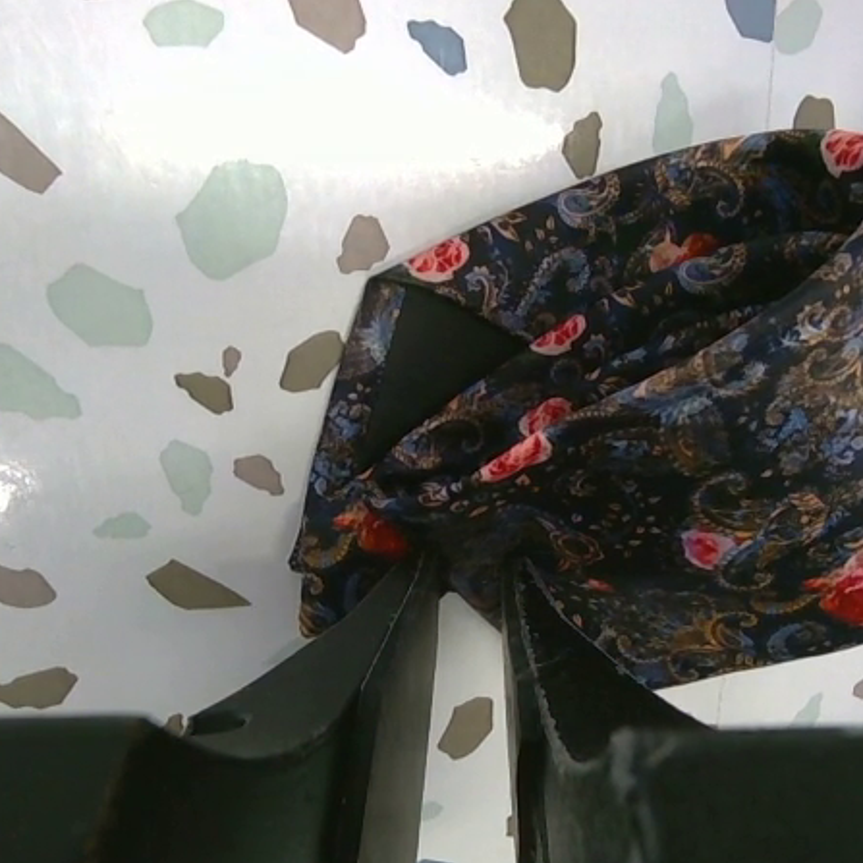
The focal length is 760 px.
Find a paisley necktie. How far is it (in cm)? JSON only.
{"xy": [699, 431], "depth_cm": 10.7}
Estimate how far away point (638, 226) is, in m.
0.15
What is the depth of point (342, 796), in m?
0.06
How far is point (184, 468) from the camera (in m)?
0.13
